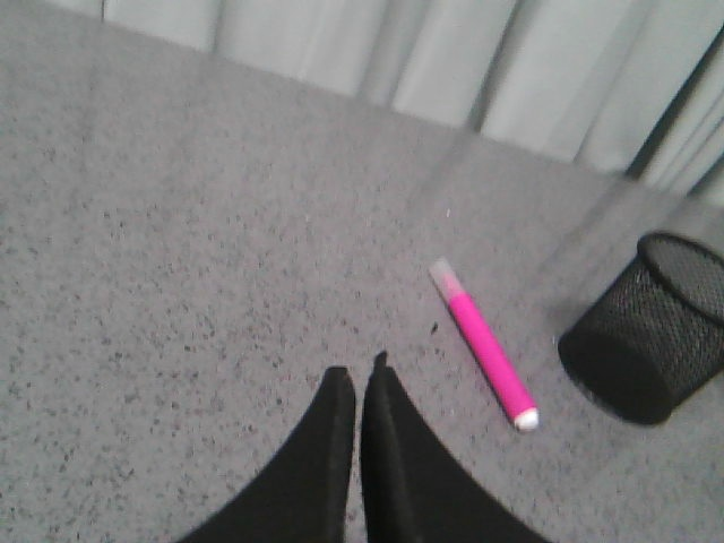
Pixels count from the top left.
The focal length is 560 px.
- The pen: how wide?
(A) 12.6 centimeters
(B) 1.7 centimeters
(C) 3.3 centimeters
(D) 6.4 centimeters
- B
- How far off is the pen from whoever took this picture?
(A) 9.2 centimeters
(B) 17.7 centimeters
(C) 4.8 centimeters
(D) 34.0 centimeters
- D
